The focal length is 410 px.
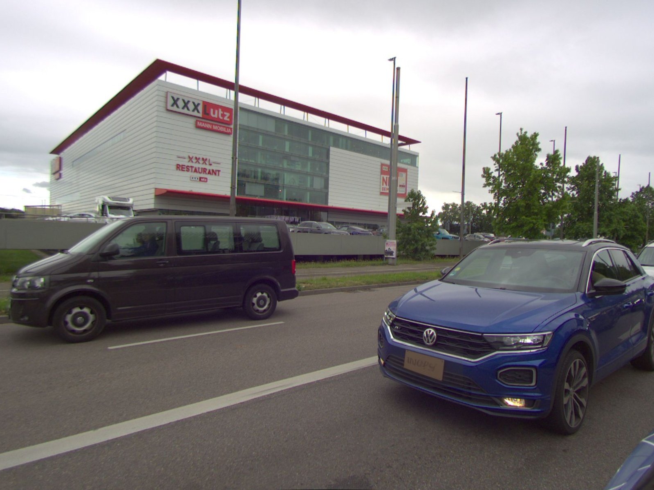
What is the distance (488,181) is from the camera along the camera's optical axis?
34173 millimetres

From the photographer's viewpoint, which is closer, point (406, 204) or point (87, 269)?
point (87, 269)

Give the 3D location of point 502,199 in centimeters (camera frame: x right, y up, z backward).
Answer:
(1472, 368, -3393)

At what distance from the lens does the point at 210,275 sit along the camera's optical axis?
720cm

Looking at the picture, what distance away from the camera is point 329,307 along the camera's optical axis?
9192 millimetres

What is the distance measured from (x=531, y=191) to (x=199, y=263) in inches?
1271

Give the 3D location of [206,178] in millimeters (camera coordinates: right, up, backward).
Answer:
(-22363, 11957, -75245)

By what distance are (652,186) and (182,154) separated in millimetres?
75503

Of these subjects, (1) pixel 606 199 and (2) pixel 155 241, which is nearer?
(2) pixel 155 241

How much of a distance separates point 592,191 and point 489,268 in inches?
1802

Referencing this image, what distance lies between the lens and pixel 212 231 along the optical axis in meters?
7.71

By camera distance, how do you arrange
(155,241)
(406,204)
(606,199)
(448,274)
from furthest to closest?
(606,199) → (406,204) → (155,241) → (448,274)

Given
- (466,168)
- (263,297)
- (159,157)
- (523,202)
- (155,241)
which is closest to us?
(155,241)

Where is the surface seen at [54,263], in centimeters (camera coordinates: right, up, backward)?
(-404, -26, -603)

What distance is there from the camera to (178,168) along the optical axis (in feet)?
235

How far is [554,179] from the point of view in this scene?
3340cm

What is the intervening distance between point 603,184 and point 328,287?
1630 inches

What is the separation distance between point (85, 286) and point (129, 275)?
629 mm

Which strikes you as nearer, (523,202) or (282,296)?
(282,296)

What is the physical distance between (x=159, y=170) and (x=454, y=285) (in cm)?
7304

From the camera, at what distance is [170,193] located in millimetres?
66552

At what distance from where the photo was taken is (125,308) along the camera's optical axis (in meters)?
6.47

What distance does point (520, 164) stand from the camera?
32.6 meters
